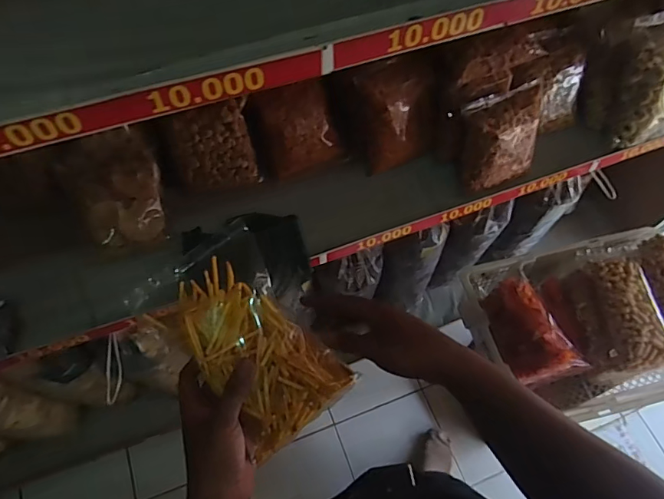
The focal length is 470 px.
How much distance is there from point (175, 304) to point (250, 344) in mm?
91

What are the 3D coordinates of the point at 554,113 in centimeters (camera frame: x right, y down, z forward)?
(35.8, -21.9, 75.2)

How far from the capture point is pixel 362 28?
391 mm

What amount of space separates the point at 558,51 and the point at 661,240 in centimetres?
53.5

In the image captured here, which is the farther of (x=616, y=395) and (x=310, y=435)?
(x=310, y=435)

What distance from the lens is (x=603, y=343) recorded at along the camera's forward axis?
962mm

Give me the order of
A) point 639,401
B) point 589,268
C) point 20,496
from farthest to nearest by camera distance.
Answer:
point 20,496
point 589,268
point 639,401

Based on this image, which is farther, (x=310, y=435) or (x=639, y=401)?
(x=310, y=435)

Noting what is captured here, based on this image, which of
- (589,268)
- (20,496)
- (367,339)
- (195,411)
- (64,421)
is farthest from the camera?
(20,496)

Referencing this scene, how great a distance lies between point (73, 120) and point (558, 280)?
3.284 ft

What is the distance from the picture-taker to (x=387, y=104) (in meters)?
0.683

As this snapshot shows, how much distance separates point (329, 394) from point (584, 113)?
2.175 feet

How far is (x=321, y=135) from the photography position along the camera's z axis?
0.733 metres

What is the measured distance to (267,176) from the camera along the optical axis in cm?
76.1

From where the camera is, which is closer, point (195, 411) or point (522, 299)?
point (195, 411)

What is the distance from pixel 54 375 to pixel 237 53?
0.809m

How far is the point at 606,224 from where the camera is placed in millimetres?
1453

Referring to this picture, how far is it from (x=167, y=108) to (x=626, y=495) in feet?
1.589

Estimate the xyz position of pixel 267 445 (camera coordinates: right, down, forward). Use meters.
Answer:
(-0.065, 0.198, 0.472)

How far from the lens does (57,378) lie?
0.916 m

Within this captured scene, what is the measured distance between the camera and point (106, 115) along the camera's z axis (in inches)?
13.77

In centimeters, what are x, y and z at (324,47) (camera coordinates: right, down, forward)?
(-0.6, -15.9, 36.9)

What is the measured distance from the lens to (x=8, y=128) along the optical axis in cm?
32.9
